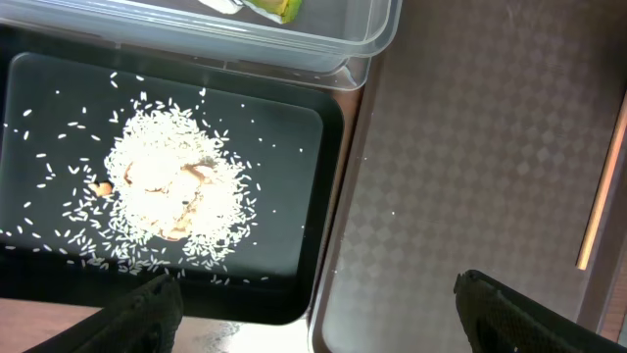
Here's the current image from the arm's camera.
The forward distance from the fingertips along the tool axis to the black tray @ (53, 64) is 7.4 in.
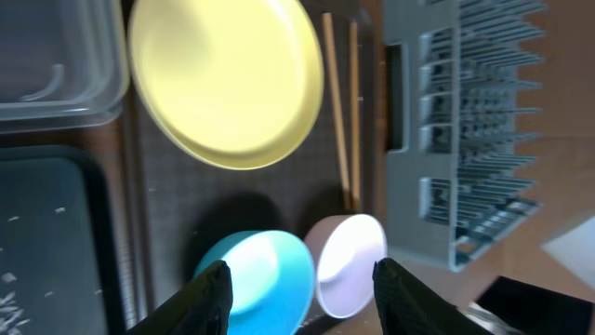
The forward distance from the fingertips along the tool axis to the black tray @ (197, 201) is 6.2 in.
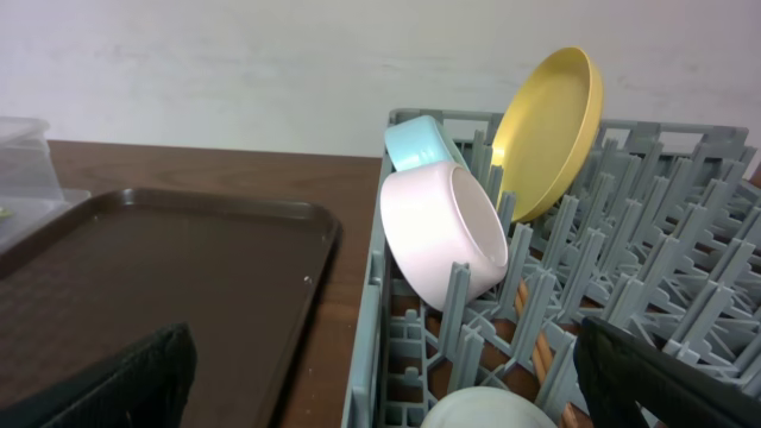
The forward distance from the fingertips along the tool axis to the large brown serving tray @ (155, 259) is 9.9 in.
